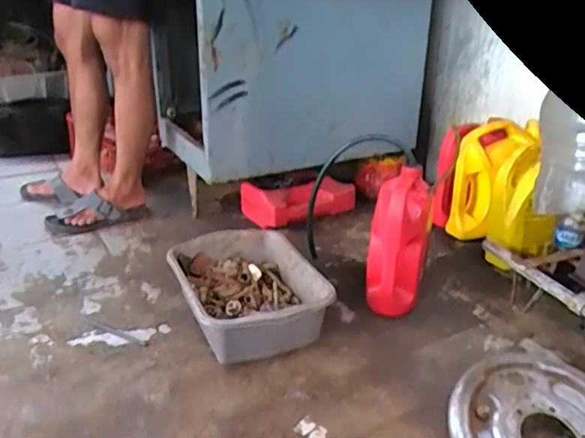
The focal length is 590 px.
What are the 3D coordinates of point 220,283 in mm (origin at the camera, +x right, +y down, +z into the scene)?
(-138, 125, 1128)

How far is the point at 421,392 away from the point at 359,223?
0.550 m

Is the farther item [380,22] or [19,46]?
[19,46]

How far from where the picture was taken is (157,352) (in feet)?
3.520

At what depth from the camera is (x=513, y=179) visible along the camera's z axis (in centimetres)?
122.8

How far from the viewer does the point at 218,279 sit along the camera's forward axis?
1.129 metres

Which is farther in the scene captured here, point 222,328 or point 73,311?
point 73,311

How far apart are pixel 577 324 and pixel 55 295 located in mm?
1034

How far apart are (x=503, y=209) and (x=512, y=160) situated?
0.106 meters

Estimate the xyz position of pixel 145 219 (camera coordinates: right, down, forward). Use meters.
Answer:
(-0.377, 0.001, 1.498)

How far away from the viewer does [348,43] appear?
4.001 feet

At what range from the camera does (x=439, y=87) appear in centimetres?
149.9

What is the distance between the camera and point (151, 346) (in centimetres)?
108.8

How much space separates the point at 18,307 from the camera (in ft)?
3.731

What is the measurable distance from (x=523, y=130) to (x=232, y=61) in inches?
25.78

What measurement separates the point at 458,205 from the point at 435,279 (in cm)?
18.3

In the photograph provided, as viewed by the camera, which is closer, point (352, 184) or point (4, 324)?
point (4, 324)

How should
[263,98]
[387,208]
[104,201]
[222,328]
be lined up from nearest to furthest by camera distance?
[222,328] → [387,208] → [263,98] → [104,201]

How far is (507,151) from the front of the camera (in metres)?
1.300

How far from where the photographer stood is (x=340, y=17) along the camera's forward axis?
116.0cm

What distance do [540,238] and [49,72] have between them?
1288mm

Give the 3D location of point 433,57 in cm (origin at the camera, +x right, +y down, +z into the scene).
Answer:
(35.3, -40.5, 146.9)

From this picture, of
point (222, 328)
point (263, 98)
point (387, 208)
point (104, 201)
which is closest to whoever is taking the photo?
point (222, 328)
